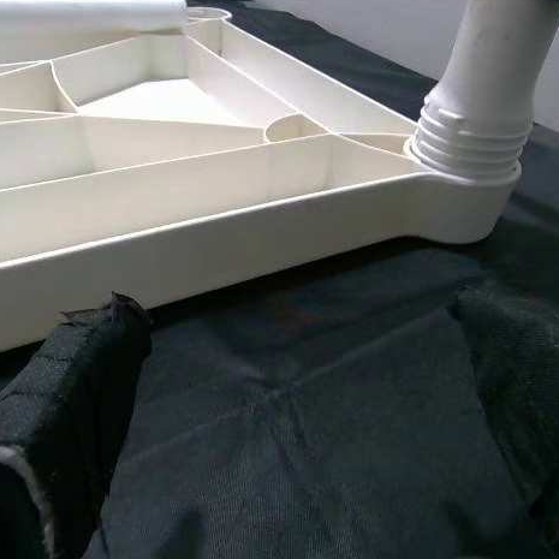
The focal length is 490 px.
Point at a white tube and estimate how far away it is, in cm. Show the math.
Pixel: (475, 125)
Edges: (449, 63), (533, 92)
Apparent size = √((533 − 449)² + (92 − 63)²) = 89 px
True size ≈ 4.0 cm
Distance from the camera = focal length × true size / apparent size = 490 × 4.0 / 89 = 22.0 cm
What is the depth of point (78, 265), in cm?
16.9
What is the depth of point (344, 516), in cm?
14.4
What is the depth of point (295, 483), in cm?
15.0
